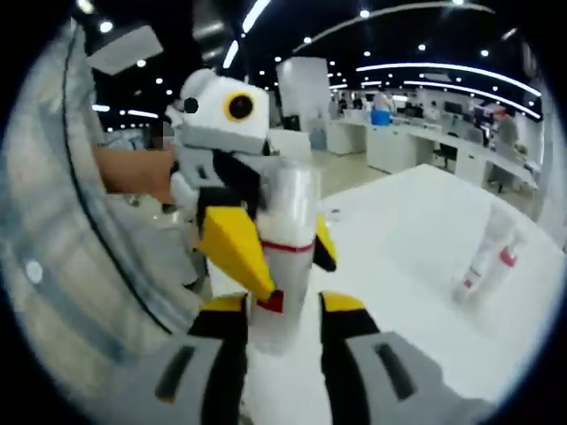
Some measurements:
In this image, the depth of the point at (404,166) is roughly 217.5cm.
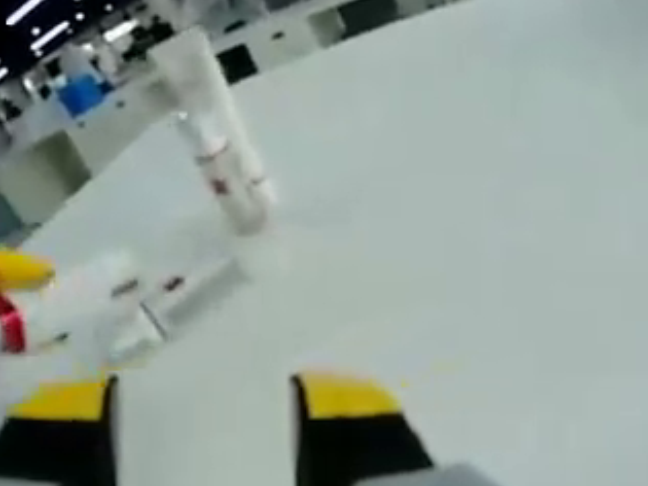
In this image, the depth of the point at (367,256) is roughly 30.3cm.
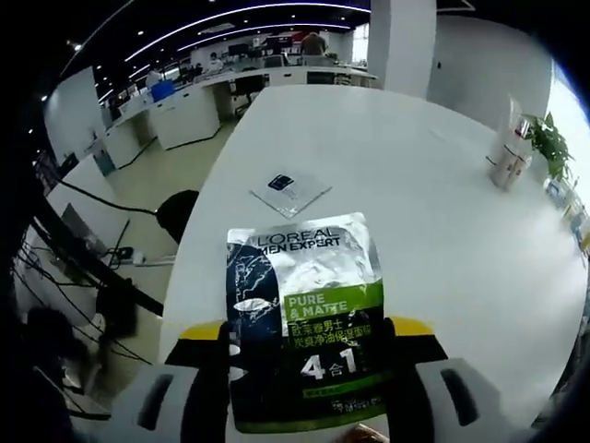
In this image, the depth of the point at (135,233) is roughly 111.1cm.
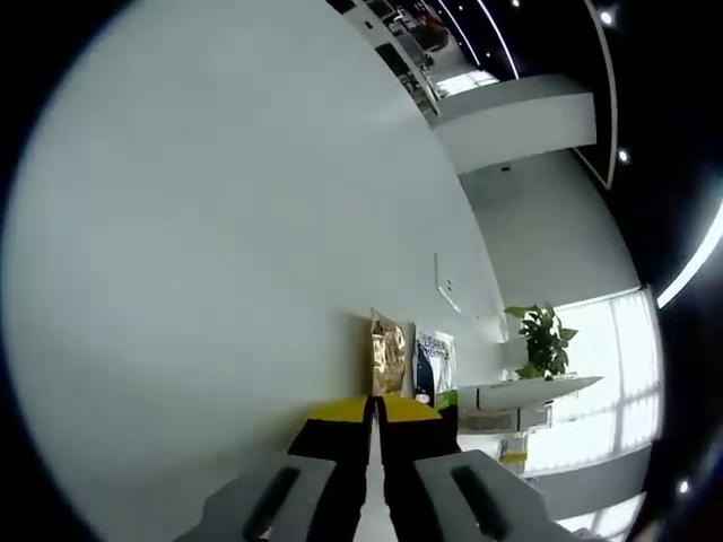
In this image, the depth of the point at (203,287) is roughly 6.7cm.
